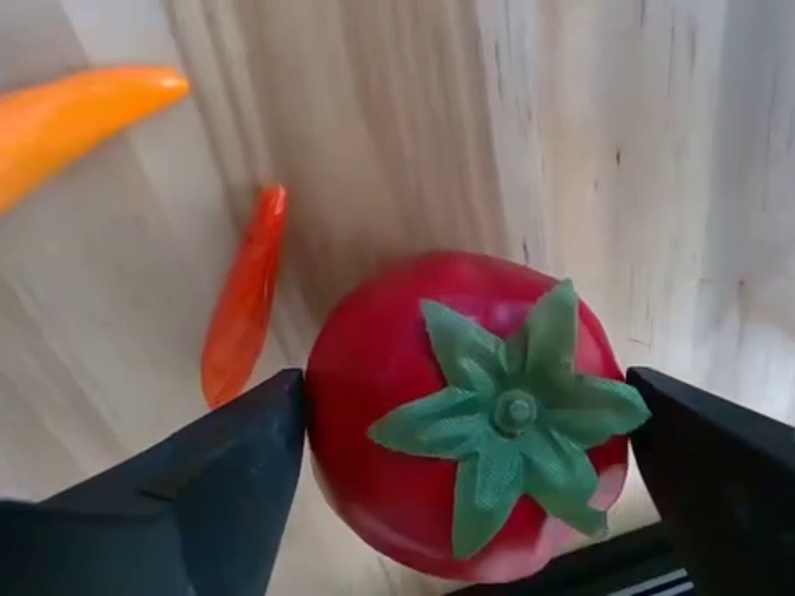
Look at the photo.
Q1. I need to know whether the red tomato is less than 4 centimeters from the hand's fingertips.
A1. Yes

